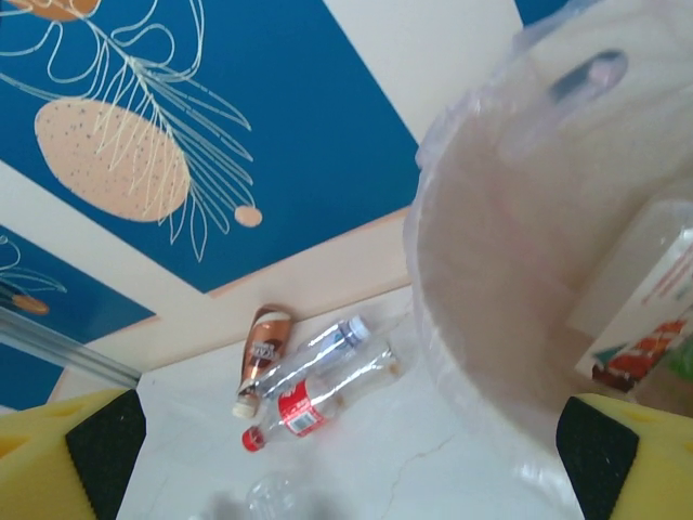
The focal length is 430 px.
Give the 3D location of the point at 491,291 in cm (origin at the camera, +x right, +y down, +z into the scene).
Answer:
(8.4, 1.8, 24.5)

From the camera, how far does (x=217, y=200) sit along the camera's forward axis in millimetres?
513

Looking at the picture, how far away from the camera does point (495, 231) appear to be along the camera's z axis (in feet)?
0.840

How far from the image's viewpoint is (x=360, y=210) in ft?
1.669

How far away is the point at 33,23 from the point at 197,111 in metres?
0.147

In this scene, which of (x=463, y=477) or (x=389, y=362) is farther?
(x=389, y=362)

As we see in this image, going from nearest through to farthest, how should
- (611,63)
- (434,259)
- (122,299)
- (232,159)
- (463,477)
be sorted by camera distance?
1. (434,259)
2. (611,63)
3. (463,477)
4. (232,159)
5. (122,299)

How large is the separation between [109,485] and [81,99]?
0.447m

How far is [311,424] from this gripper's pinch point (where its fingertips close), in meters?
0.457

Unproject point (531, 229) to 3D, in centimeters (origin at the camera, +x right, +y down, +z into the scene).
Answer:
(12.3, -2.0, 28.0)

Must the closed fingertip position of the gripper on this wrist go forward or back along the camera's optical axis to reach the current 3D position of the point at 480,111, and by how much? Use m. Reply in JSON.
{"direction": "forward", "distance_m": 0.144}

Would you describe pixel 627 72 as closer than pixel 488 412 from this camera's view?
No

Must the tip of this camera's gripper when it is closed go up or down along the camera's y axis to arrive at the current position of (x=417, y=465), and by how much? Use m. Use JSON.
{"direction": "down", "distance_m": 0.184}

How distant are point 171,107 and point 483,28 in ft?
0.973

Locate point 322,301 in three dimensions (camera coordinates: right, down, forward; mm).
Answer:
(-35, 65, 665)

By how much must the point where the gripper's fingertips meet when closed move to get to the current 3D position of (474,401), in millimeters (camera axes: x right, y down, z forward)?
(43, 14, 50)

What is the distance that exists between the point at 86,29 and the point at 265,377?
0.447 m

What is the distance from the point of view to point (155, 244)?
58.6 cm

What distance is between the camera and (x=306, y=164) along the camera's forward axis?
461 millimetres

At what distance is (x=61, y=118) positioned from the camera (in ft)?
1.436

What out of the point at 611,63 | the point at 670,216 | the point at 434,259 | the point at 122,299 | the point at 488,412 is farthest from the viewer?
the point at 122,299

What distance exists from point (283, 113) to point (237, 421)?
1.536 ft

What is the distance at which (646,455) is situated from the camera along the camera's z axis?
6.8 centimetres

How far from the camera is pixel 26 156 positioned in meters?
0.480

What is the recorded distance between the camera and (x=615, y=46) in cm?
23.5

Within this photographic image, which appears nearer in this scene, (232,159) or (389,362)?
(232,159)

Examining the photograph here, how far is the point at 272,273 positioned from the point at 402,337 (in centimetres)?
20.7
